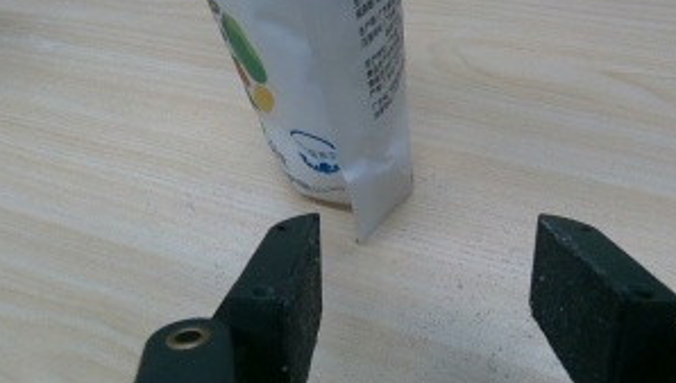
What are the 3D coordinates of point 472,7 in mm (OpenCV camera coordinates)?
(73, -98, 263)

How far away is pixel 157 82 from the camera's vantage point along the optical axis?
0.249 meters

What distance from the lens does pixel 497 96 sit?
214 millimetres

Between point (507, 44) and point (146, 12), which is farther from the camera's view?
point (146, 12)

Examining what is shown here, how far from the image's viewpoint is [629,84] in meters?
0.209

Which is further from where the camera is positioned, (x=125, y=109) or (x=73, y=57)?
(x=73, y=57)

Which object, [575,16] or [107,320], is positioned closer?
[107,320]

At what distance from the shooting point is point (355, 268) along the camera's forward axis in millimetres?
166

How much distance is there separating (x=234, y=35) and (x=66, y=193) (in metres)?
0.118

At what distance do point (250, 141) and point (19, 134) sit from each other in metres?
0.107

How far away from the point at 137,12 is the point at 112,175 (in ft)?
0.425

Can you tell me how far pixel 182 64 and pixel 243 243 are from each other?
12.1 centimetres

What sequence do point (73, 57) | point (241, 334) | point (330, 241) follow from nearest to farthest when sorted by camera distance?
point (241, 334) < point (330, 241) < point (73, 57)

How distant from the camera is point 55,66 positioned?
269mm

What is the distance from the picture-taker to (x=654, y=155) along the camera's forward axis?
18.1 centimetres

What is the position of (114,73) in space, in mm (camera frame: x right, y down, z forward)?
(-110, -58, 259)

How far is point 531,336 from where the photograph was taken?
14.2cm

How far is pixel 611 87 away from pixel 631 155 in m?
0.041

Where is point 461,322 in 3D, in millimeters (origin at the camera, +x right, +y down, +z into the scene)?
(38, 41, 148)

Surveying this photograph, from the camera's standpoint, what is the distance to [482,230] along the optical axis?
16.9cm

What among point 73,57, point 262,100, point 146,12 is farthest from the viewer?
point 146,12

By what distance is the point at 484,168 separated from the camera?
18.8 centimetres

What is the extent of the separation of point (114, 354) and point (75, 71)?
16.6cm
